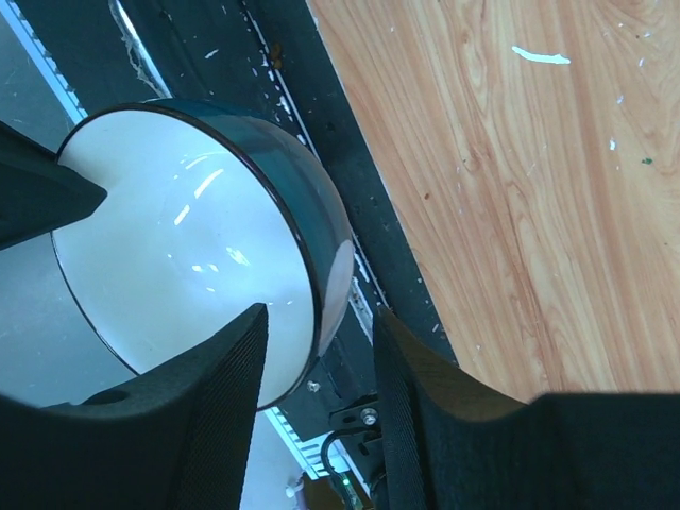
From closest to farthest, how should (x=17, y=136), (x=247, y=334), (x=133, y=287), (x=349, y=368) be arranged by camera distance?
(x=247, y=334), (x=17, y=136), (x=133, y=287), (x=349, y=368)

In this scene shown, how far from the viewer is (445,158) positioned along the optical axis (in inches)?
11.23

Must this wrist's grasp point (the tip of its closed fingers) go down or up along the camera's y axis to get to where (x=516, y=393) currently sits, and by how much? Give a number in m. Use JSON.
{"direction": "down", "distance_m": 0.091}

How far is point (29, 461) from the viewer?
0.04m

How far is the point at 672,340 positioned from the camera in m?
0.33

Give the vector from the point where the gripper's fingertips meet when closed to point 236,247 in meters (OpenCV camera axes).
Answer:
(-0.036, -0.022, 0.039)

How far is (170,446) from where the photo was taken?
6.1 cm

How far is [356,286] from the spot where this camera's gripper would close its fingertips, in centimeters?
18.1

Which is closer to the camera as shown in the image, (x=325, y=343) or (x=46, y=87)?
(x=325, y=343)

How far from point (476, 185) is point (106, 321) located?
0.22 metres

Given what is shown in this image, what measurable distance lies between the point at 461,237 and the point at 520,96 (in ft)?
0.31

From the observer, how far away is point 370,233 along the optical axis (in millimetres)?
314

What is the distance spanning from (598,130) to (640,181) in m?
0.04

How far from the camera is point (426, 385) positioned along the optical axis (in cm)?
8.1

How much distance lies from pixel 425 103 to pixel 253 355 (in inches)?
8.08

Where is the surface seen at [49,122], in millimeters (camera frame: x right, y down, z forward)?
(-184, -84, 285)

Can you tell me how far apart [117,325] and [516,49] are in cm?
25.0

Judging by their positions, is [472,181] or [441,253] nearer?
[472,181]

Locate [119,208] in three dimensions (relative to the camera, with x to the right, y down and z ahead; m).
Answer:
(-0.087, -0.018, 0.179)

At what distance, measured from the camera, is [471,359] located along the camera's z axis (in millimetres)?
350

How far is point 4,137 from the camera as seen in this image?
132 millimetres

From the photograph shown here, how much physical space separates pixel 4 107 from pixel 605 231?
1.290 ft

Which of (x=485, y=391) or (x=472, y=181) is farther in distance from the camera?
(x=472, y=181)

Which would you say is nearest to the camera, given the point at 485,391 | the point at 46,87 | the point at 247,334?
the point at 485,391

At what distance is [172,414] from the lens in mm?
63

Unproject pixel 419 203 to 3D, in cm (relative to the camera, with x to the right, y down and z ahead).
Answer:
(5.2, -3.4, 29.9)

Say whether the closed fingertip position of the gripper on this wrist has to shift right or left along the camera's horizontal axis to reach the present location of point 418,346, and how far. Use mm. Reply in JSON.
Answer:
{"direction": "right", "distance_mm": 25}
